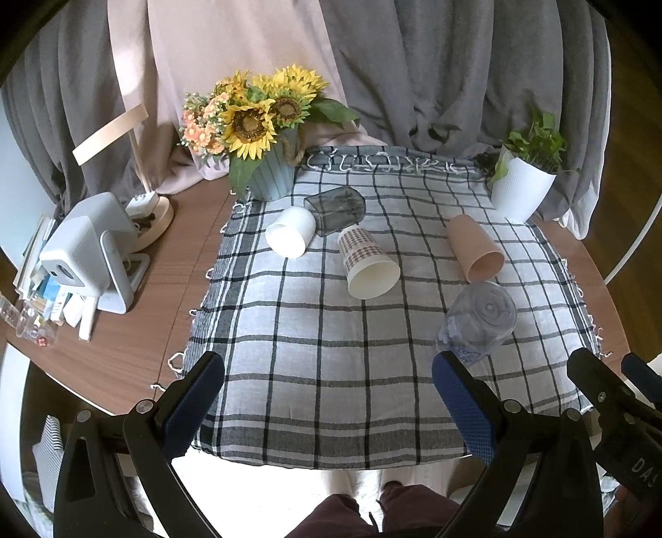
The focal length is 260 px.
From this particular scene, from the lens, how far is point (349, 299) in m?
0.361

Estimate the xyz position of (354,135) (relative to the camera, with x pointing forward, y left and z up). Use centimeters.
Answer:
(56.6, -6.8, 36.9)

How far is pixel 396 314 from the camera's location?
343mm

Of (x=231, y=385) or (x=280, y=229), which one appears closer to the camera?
(x=231, y=385)

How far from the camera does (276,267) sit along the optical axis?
0.397 meters

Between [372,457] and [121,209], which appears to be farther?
[121,209]

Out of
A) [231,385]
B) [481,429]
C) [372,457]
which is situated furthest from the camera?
[231,385]

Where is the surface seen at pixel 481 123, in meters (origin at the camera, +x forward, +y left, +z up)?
(0.482, -0.402, 0.412)

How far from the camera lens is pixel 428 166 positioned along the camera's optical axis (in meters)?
0.554

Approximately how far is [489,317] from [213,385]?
225mm

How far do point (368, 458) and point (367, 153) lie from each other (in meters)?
0.604

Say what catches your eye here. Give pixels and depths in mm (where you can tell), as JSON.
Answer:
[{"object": "patterned paper cup", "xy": [365, 265], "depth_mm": 312}, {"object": "sunflower vase", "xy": [265, 137], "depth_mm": 327}, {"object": "clear plastic cup", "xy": [477, 321]}, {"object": "pink cup", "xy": [475, 253], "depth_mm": 327}, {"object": "white cup", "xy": [289, 236], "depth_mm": 378}, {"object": "wooden table", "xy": [173, 257], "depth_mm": 436}]

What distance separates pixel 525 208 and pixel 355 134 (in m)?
0.448

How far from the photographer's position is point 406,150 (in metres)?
0.550

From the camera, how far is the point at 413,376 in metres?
0.289

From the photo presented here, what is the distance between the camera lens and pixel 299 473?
0.768 m

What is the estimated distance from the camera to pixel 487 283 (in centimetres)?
22.0

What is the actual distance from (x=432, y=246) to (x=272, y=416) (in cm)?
36.5
